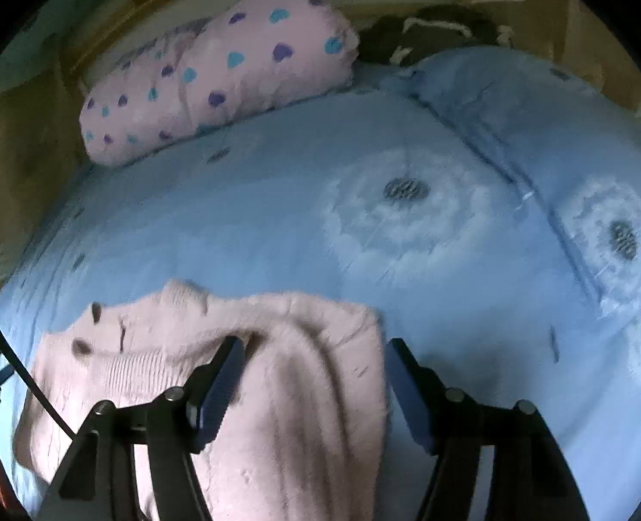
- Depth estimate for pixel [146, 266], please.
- 28.7 cm
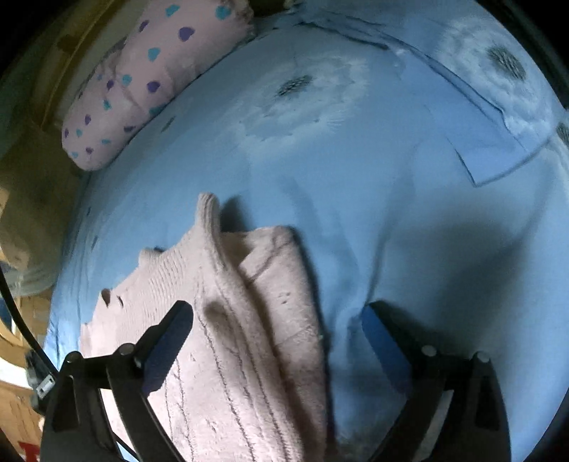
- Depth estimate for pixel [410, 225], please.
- 10.3 cm
